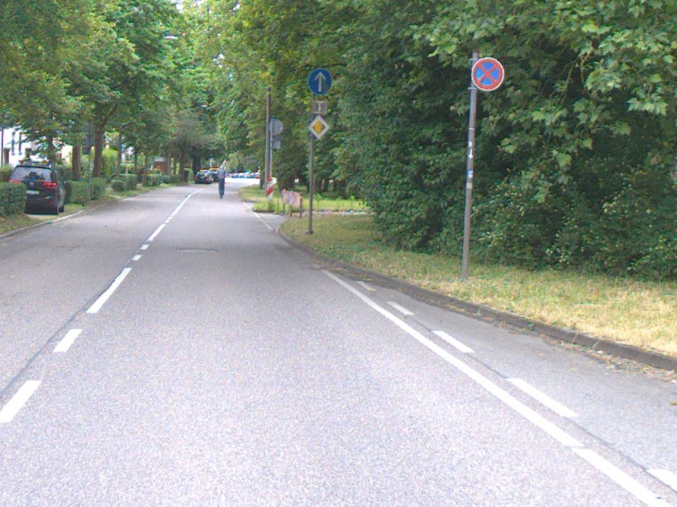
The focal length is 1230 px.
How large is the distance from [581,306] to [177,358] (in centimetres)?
538

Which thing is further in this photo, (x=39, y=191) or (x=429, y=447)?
(x=39, y=191)

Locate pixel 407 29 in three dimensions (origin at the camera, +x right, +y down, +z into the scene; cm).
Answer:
(122, -382, 2191)

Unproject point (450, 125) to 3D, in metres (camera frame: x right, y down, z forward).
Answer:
(1.88, -2.06, 20.79)

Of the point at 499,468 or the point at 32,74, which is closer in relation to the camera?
the point at 499,468

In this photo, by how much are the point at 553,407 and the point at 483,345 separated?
124 inches

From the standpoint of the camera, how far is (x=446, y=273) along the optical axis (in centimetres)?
1820

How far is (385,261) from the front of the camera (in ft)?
67.1

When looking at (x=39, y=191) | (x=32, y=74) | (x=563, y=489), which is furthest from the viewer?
(x=39, y=191)

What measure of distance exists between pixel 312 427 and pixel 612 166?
11.7 m

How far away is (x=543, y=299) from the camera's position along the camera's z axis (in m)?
14.6

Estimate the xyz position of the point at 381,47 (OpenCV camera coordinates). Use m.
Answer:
(0.78, -3.58, 22.27)

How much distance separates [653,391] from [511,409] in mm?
1519

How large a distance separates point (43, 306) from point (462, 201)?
828 centimetres

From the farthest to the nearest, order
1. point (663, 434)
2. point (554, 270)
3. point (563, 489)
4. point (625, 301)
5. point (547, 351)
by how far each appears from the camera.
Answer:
point (554, 270) → point (625, 301) → point (547, 351) → point (663, 434) → point (563, 489)

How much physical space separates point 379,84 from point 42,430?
15678 mm

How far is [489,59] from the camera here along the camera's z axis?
744 inches

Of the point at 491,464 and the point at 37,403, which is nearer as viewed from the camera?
the point at 491,464

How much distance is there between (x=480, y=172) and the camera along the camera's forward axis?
20.0 metres

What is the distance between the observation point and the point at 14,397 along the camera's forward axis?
851cm

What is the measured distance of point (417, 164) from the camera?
21207 millimetres

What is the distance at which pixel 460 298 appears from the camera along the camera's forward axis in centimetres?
1566

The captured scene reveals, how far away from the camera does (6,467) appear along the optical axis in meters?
6.56
